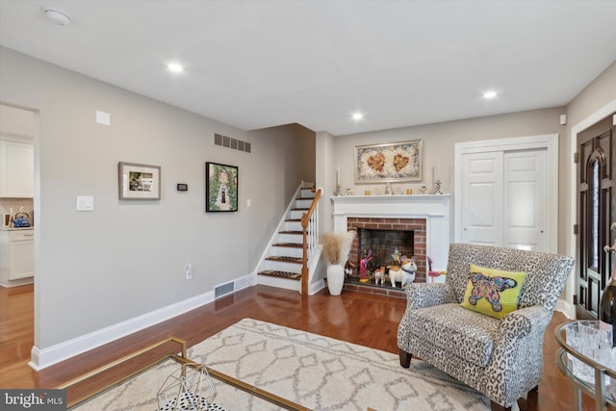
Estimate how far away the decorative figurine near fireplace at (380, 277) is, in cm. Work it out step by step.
Endpoints: (381, 267), (382, 285)
Actual span ≈ 26.2 cm
Span in the image = √((382 − 381)² + (285 − 267)²) = 18 px
Focal length ≈ 290 px
Depth = focal length × actual span / span in the image = 290 × 26.2 / 18 = 422.1 cm
